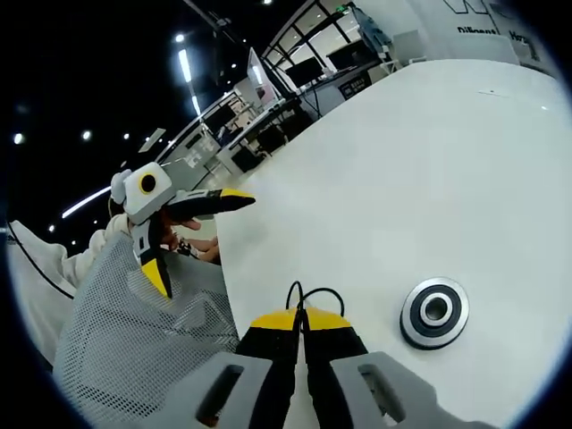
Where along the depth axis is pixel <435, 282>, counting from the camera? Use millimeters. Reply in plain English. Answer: Roughly 83mm.
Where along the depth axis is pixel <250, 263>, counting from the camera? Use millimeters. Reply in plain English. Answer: Roughly 239mm.
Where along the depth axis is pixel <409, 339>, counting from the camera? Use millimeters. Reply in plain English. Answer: Roughly 78mm.
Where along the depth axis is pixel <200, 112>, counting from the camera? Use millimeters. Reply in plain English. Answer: Roughly 4527mm.
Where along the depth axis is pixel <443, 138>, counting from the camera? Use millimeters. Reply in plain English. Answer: Roughly 172mm.
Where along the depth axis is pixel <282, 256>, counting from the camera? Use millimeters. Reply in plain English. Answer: Roughly 211mm.
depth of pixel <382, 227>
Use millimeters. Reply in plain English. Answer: Estimated at 156mm.
